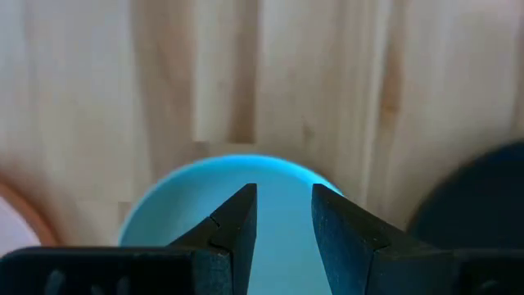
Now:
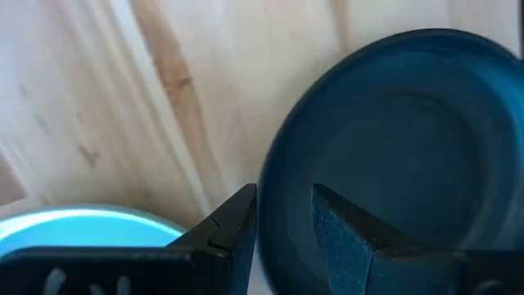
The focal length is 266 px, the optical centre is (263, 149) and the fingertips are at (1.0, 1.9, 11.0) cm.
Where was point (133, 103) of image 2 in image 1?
[354, 110]
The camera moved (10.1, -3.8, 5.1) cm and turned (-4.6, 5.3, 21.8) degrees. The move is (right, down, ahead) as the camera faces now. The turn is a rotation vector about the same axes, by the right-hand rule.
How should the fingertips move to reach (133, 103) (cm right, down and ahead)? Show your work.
In image 1: (354, 110)
Lens distortion: small
Corrected for the turn = (354, 110) rotated by (4.6, -5.3, -21.8) degrees = (305, 63)
Parallax in x = 305 - 133 = 172 px
Pixels from centre = 305 - 263 = 42 px
Depth = (focal length × move right - pixels from centre × move ahead) / parallax = (266 × 10.1 - 42 × 5.1) / 172 = (2686.6 - 214.2) / 172 = 2472.4 / 172 = 14.4 cm
Right of the camera = (x - centre x) × depth / focal length = (133 - 263) × 14.4 / 266 = -7.0 cm
Down from the camera = (y - centre y) × depth / focal length = (103 - 149) × 14.4 / 266 = -2.5 cm
Offset = (right, down, depth) - fingertips = (-7.0, -2.5, 14.4) - (1.0, 1.9, 11.0) = (-8.0, -4.4, 3.4) cm
Is that point where the fingertips would close? no
